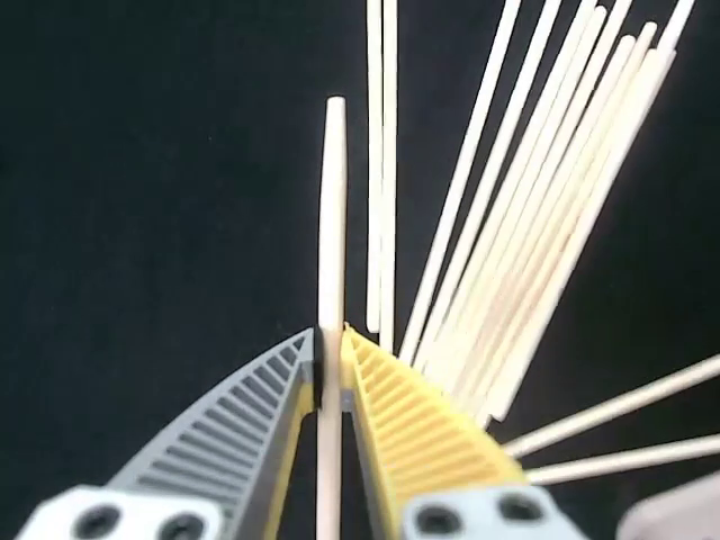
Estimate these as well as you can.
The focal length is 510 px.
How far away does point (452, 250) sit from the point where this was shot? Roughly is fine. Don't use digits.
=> Twenty-one centimetres.
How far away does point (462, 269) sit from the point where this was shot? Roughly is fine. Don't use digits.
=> Twenty-one centimetres.
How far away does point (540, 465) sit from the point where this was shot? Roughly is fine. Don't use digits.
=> Twenty-two centimetres.
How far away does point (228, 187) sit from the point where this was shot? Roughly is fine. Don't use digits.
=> Twenty-two centimetres.
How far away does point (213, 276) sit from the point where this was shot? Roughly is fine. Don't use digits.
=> Twenty-two centimetres.
